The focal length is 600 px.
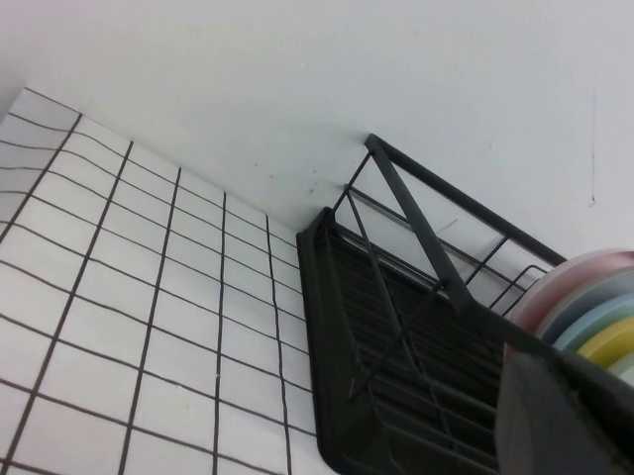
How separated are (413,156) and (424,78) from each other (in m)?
0.07

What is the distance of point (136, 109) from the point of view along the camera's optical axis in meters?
0.47

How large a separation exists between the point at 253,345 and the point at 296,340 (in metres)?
0.04

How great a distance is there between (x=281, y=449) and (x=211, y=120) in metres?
0.27

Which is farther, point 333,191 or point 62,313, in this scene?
point 333,191

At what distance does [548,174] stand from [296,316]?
0.27 meters

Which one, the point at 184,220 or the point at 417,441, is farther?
the point at 184,220

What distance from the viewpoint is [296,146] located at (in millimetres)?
506

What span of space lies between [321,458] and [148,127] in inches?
11.50

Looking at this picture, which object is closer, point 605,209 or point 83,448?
point 83,448

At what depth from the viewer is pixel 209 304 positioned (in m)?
0.39

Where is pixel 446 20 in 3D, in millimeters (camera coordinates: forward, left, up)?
(455, -102, 170)

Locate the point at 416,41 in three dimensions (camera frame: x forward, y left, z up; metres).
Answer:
(0.461, -0.081, 0.156)

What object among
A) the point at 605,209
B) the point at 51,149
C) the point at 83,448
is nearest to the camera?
the point at 83,448

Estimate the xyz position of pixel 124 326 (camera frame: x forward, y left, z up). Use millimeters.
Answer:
(327, 101, -44)

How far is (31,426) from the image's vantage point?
0.807 ft

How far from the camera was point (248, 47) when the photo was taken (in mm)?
454

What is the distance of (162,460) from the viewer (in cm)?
27.8

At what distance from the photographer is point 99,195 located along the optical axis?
406 millimetres

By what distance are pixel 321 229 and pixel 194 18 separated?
0.645 ft

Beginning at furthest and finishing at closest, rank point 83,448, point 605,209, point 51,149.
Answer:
point 605,209
point 51,149
point 83,448

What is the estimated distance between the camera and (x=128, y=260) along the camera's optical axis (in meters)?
0.37

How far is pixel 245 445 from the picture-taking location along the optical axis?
0.32 meters
